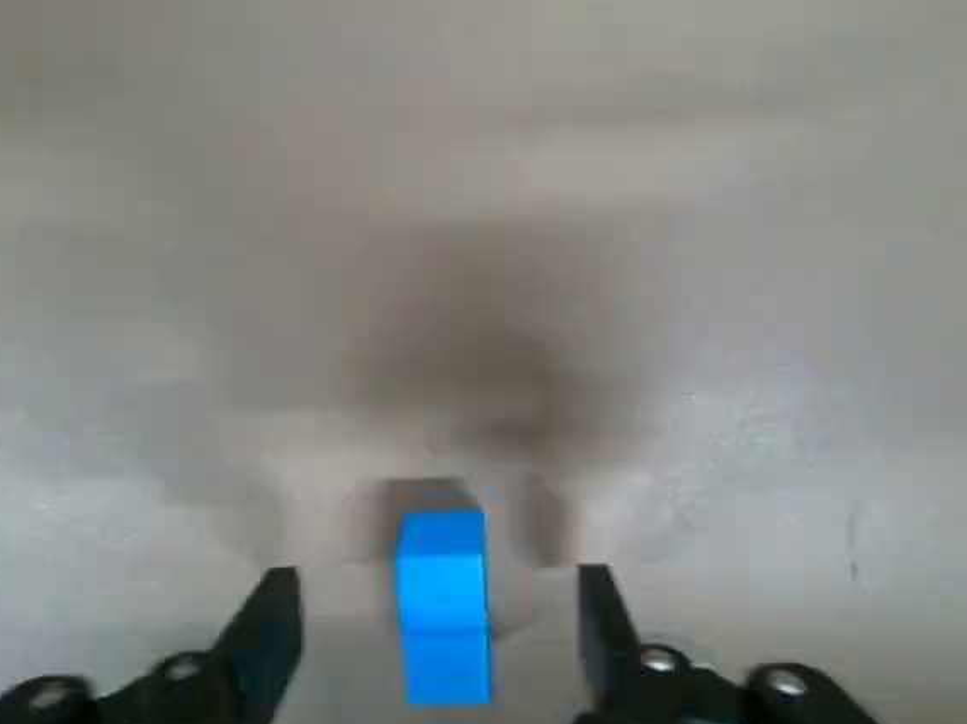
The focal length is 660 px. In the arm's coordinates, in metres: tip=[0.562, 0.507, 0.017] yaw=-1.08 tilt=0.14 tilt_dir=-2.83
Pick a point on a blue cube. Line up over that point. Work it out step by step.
Blue cube: at (446, 614)
Where the gripper would land: (443, 583)
Offset right in the picture ≈ 0.002 m
Offset up in the picture ≈ 0.004 m
Picture right, in the arm's axes = (cos(yaw), sin(yaw)) = (cos(-1.08), sin(-1.08)) = (0.471, -0.882)
Picture up, in the arm's axes = (-sin(yaw), cos(yaw)) = (0.882, 0.471)
Move = offset right * picture right + offset up * picture up = 0.002 * (0.471, -0.882) + 0.004 * (0.882, 0.471) = (0.004, 0.000) m
Goal = tip + move = (0.562, 0.507) + (0.004, 0.000) = (0.566, 0.507) m
Length of the move = sqrt(0.004^2 + 0.000^2) = 0.004 m
Lined up before moving (within 0.02 m)? 0.004 < 0.02, so yes
